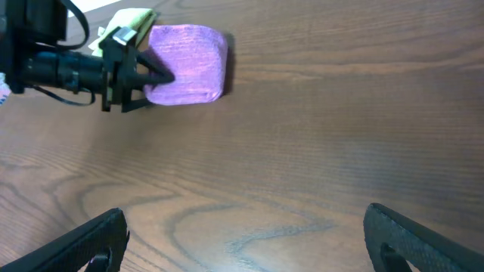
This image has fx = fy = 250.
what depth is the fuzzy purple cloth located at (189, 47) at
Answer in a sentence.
The distance from the camera to the fuzzy purple cloth located at (189, 47) comes out to 37.2 cm.
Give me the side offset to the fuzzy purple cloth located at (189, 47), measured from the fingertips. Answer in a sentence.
Laterally, the fuzzy purple cloth located at (189, 47) lies away from the gripper tips by 7.9 cm to the left.
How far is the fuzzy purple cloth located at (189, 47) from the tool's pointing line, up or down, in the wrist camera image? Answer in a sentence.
According to the wrist camera, the fuzzy purple cloth located at (189, 47) sits relative to the claw's center line at 3.7 cm up.
